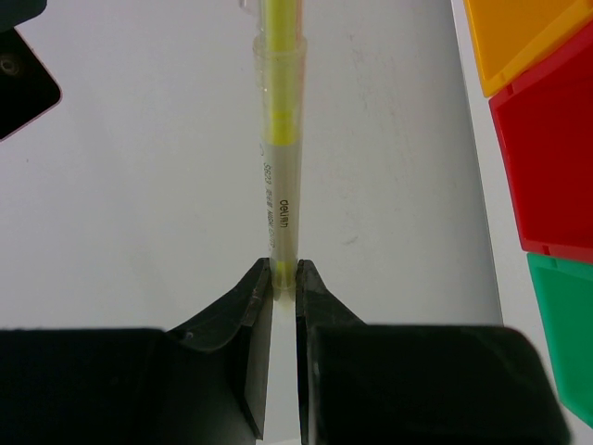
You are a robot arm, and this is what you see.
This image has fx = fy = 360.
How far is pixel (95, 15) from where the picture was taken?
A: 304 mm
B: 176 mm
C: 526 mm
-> C: 526 mm
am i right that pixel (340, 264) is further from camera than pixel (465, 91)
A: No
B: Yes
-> B: Yes
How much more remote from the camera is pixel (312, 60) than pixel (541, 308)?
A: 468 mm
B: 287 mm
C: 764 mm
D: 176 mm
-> B: 287 mm
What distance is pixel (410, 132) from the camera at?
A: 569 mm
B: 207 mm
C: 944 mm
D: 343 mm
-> A: 569 mm
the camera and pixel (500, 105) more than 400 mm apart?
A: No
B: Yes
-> A: No
